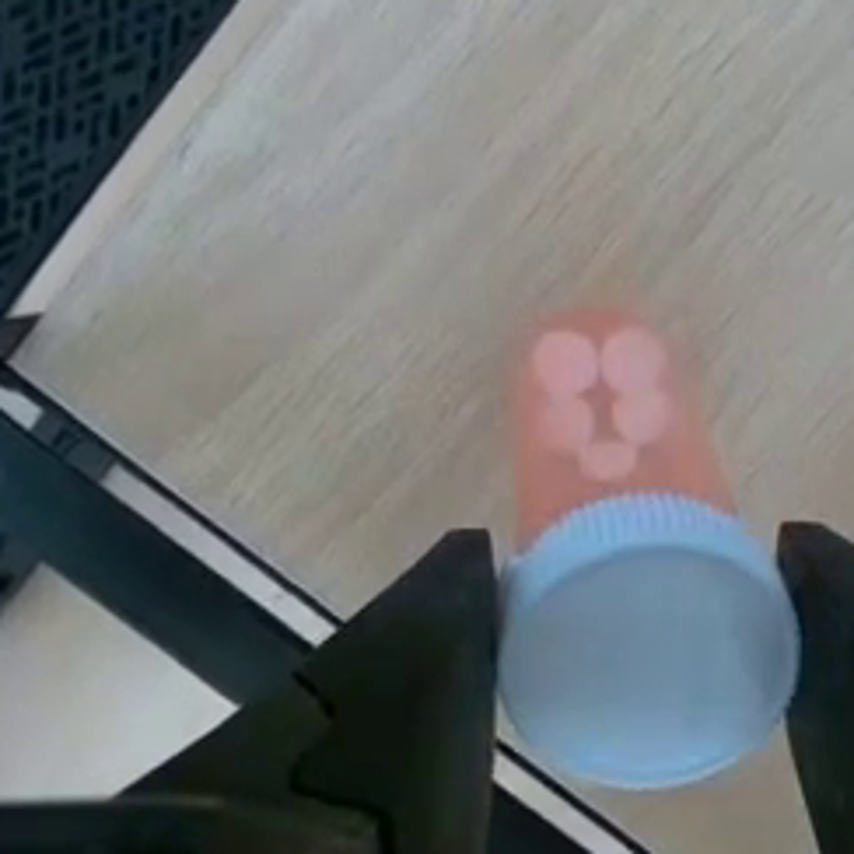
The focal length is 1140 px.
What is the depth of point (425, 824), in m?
0.07
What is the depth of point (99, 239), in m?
0.15
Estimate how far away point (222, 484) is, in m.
0.16
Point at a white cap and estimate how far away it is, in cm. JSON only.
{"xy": [649, 652], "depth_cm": 9.3}
